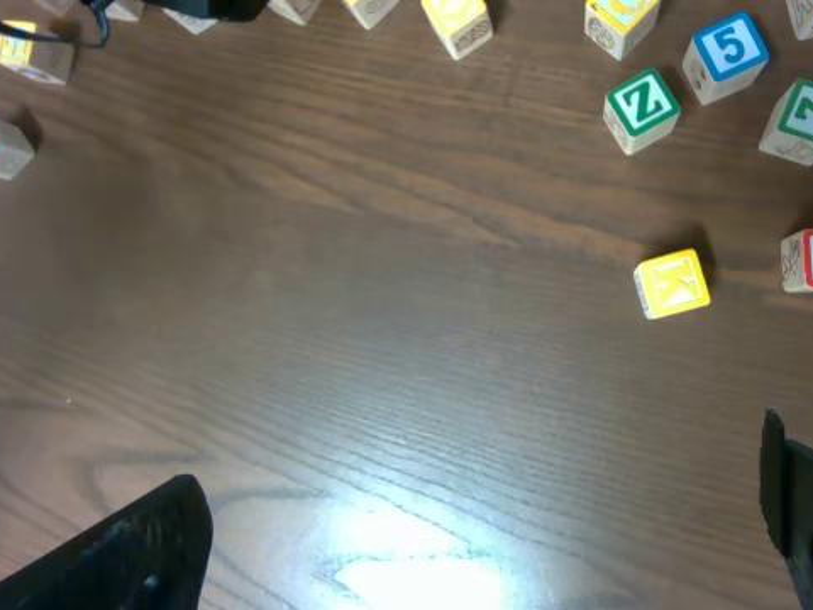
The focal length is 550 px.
Sweeping upward from the bottom border of the picture, would the blue-lettered block at column 727, row 58 be reached before the yellow cube at column 673, row 293?
1) yes 2) no
Answer:
2)
From the middle of the image, which direction, right or left, should a sideways sweep go so that it reaches the border having never met the blue-lettered block at column 727, row 58?
1) left 2) right
Answer:
1)
